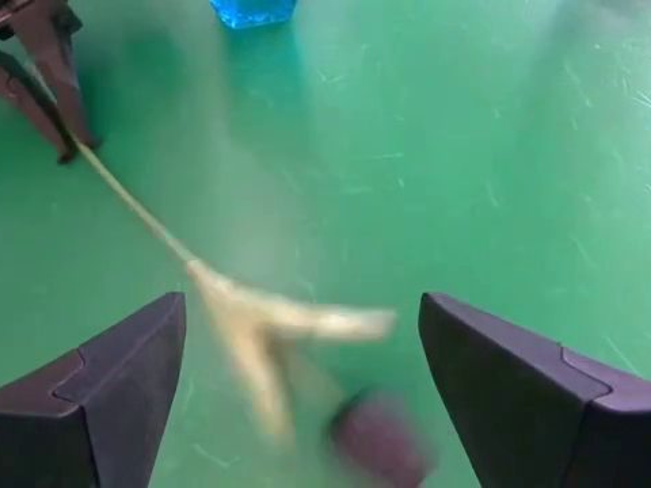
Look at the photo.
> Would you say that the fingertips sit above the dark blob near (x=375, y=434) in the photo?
Yes.
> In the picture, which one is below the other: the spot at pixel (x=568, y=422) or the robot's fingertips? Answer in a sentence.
The spot at pixel (x=568, y=422) appears below the robot's fingertips in the picture.
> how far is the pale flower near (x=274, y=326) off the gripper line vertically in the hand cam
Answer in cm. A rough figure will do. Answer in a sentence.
Offset is 7 cm down.
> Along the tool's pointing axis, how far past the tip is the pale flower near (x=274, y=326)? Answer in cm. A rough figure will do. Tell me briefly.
Something like 11 cm.
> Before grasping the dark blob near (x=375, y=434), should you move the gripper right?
Yes.
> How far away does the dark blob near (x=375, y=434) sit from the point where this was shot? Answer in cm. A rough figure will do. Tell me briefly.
Depth: 21 cm.
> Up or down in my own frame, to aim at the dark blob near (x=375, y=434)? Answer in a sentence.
Shift down, then it points at the dark blob near (x=375, y=434).
